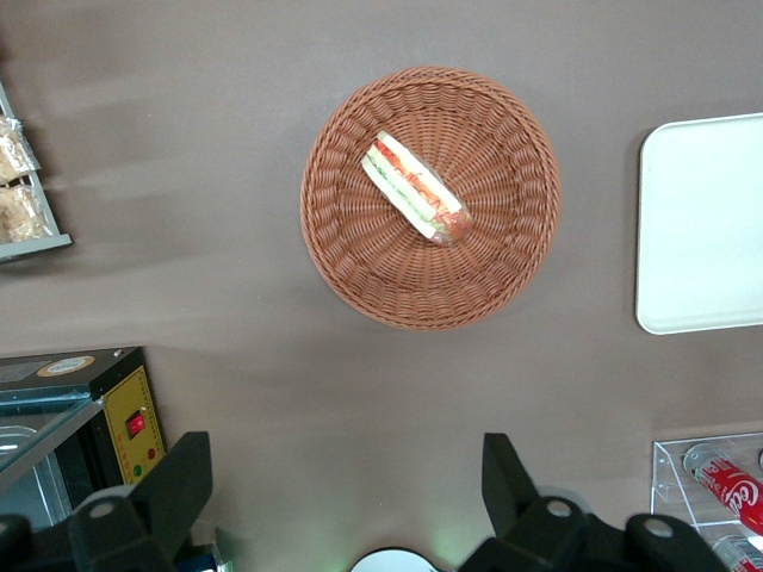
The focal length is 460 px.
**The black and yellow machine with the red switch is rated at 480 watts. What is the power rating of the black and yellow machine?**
It is rated at 480 watts.

**Determine whether the basket seen at x=346, y=256 is narrower than 8.3 inches. Reply YES or NO.**
NO

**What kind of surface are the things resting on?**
A plain grey surface

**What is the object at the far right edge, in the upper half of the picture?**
It is a pale, rectangular tray with rounded corners.

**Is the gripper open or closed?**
The gripper is open.

